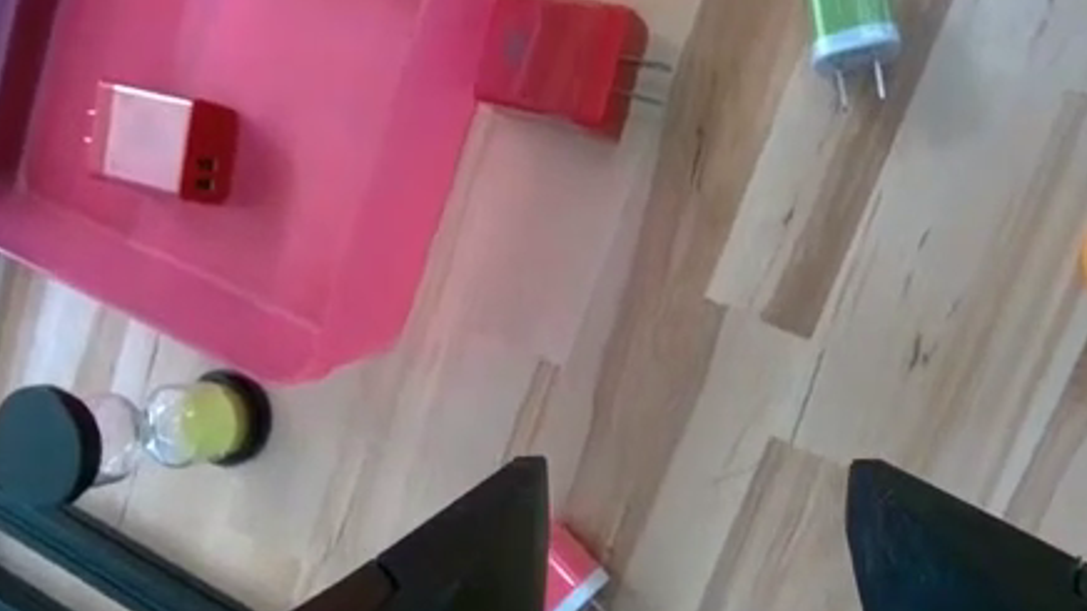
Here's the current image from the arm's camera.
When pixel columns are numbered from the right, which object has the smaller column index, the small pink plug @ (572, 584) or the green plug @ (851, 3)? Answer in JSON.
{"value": "the green plug"}
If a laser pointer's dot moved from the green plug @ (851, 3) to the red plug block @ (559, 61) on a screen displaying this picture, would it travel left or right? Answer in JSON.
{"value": "left"}
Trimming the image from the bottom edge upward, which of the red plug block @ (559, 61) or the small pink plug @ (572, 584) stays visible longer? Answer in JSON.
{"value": "the red plug block"}
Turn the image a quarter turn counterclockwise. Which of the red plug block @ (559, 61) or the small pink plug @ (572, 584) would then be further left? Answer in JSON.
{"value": "the red plug block"}
